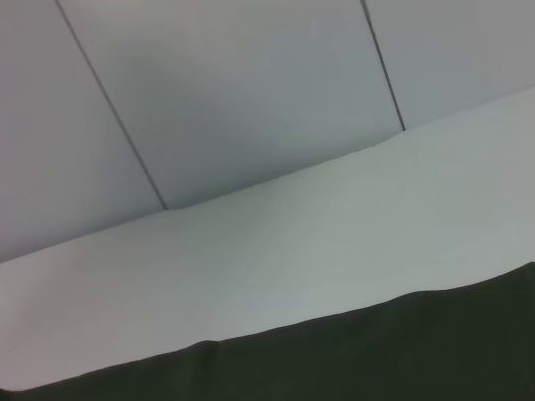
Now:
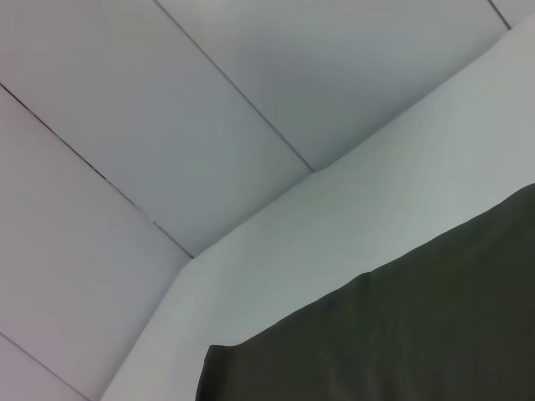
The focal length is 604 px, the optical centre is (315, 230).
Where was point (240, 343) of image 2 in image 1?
[23, 390]
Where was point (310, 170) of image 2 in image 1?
[163, 206]
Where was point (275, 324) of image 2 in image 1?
[77, 377]
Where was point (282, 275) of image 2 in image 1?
[100, 317]
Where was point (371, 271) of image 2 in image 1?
[219, 341]
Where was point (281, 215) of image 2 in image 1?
[115, 246]
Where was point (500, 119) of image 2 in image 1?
[390, 213]
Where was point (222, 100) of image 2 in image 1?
[85, 99]
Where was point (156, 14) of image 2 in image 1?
out of view
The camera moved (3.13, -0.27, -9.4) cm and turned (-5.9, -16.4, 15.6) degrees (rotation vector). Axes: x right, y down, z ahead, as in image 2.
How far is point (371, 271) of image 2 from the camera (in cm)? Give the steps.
Match in image 1: (219, 341)
Lens distortion: small
Without the rotation = (219, 341) rotated by (5.9, 16.4, -15.6) degrees = (416, 276)
Parallax in x = 416 - 371 = 45 px
Pixels from centre = 416 - 315 = 101 px
Depth = (focal length * move right - pixels from centre * move ahead) / parallax = (604 * 3.13 - 101 * (-9.4)) / 45 = (1890.52 - (-949.4)) / 45 = 2839.92 / 45 = 63.1 cm
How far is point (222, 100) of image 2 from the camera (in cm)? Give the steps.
Match in image 1: (85, 99)
Lens distortion: small
Without the rotation = (85, 99) rotated by (5.9, 16.4, -15.6) degrees = (230, 86)
Parallax in y = 86 - 100 = -14 px
Pixels from centre = 86 - 230 = -144 px
Depth = (focal length * move down - pixels from centre * move ahead) / parallax = (604 * (-0.27) - (-144) * (-9.4)) / (-14) = (-163.08 - 1353.6) / (-14) = -1516.68 / (-14) = 108.3 cm
